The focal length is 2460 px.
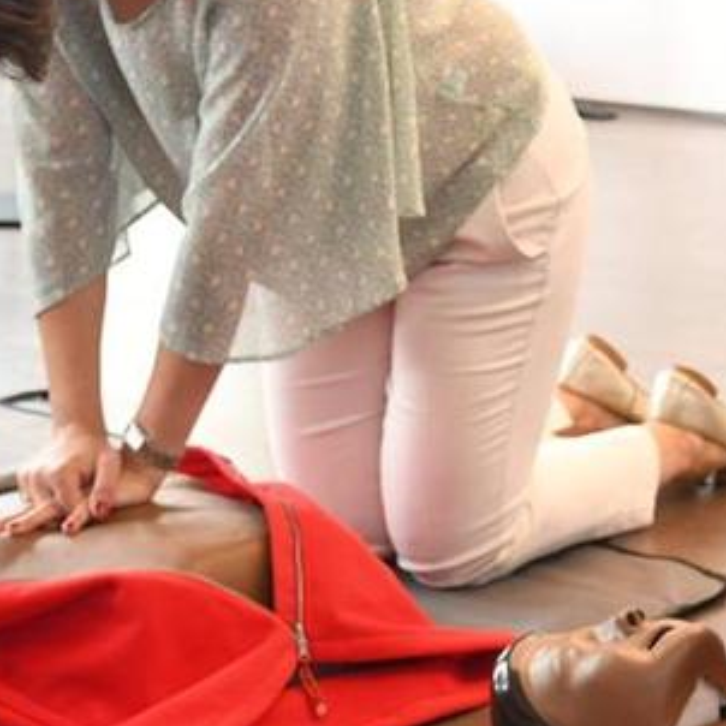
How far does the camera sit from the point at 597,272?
4.79m

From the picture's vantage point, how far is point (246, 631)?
252 centimetres

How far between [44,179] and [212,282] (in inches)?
12.5

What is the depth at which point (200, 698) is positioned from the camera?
2.43m

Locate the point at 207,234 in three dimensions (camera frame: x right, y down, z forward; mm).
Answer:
(-166, -137, 2635)

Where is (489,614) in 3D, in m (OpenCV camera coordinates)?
(0.15, 0.30, 2.93)

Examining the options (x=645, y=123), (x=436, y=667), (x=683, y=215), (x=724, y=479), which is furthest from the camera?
(x=645, y=123)

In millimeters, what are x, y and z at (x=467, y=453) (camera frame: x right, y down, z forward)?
(126, 109, 2974)

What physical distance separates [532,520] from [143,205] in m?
0.62

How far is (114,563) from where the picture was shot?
99.9 inches

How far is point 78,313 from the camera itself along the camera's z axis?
2.86 meters

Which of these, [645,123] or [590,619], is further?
[645,123]

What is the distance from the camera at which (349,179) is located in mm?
2751

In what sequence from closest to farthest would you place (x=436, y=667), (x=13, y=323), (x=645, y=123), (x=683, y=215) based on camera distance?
(x=436, y=667), (x=13, y=323), (x=683, y=215), (x=645, y=123)

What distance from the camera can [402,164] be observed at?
9.16 ft

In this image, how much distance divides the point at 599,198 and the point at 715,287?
39.4 inches

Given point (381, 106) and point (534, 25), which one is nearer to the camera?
point (381, 106)

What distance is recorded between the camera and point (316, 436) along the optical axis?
3.11 m

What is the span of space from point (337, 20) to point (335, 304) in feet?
1.10

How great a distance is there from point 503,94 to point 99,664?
0.89 m

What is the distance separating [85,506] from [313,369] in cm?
55

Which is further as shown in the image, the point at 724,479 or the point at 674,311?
the point at 674,311

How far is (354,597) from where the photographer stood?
2643 mm
